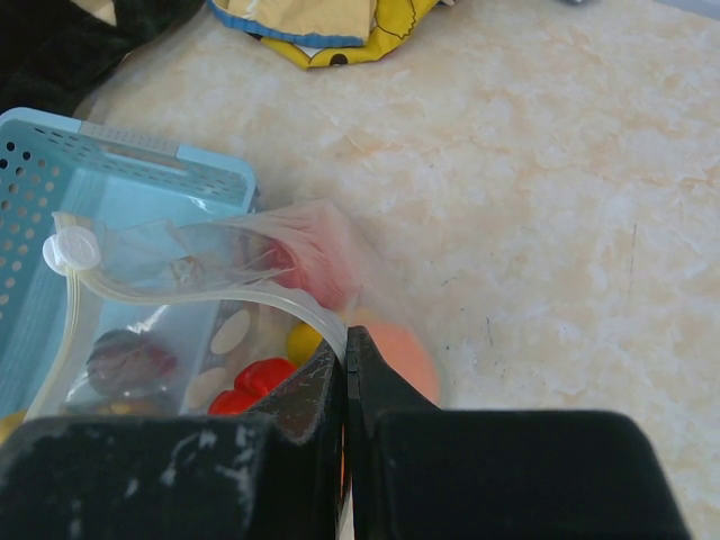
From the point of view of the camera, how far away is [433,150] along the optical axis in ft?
1.347

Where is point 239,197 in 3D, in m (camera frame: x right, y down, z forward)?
(-0.103, -0.065, 0.375)

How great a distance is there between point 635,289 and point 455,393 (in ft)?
0.604

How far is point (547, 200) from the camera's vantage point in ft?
1.313

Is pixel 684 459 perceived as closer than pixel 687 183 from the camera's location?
Yes

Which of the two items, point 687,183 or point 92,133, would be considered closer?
point 92,133

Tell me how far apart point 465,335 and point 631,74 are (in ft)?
0.994

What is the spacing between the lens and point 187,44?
43.4cm

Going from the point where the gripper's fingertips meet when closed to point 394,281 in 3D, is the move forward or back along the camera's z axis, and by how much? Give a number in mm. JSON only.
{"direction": "forward", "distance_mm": 239}

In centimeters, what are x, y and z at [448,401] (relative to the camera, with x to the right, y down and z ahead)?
(7.4, 10.7, 37.0)

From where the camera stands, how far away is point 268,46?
0.432 m

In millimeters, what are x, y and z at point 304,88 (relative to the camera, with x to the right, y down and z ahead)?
(-54, -179, 424)

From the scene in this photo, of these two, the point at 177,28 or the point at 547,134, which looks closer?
the point at 547,134

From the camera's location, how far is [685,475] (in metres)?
0.357

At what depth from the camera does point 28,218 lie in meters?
0.375

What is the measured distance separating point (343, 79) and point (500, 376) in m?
0.311

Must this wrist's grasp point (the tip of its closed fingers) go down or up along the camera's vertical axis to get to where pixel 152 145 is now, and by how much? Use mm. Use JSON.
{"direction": "up", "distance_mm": 115}

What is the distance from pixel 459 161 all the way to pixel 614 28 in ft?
0.697

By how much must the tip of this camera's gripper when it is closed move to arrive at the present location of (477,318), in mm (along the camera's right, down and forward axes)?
(106, 19, 233)

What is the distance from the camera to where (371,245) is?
395 mm

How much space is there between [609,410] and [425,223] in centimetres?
22.2

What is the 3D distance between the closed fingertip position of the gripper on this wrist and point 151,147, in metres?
0.259

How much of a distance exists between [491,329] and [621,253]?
13.7 centimetres

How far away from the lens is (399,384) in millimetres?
94

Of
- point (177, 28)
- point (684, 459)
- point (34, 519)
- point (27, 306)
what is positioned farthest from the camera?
point (177, 28)

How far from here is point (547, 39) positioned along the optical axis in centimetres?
42.9

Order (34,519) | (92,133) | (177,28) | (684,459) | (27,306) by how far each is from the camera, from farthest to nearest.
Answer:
(177,28) > (27,306) > (684,459) > (92,133) > (34,519)
